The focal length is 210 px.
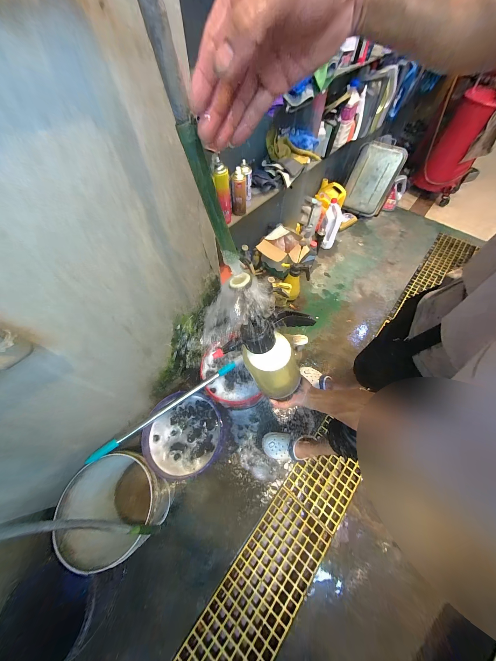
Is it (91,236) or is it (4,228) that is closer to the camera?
(4,228)

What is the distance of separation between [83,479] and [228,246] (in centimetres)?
95.4

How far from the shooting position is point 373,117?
1.281m

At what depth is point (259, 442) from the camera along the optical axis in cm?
106.4

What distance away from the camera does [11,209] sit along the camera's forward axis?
256 mm

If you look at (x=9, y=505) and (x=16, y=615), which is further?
(x=16, y=615)

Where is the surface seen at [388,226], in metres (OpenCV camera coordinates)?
(1.200, -0.892, 1.815)

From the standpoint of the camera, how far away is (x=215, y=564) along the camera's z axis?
86.0cm

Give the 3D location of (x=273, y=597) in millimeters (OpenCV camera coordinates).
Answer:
(97, 1024, 813)

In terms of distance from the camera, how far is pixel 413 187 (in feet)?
5.984

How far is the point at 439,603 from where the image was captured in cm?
83.1

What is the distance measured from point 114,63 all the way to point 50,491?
1050 millimetres

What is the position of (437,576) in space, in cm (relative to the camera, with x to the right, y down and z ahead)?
(75.9, 98.7, 85.1)

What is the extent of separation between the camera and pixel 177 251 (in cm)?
49.2

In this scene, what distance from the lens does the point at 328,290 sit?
1.502 meters

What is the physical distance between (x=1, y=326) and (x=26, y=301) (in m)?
0.049

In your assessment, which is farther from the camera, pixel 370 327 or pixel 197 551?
pixel 370 327

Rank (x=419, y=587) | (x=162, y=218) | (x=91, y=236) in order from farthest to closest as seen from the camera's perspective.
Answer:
(x=419, y=587) → (x=162, y=218) → (x=91, y=236)

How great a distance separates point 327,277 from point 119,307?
144.0cm

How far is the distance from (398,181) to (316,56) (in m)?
2.086

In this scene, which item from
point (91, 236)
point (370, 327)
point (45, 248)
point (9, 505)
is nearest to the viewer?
point (45, 248)

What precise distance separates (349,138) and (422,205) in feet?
3.578

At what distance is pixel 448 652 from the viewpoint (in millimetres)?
735
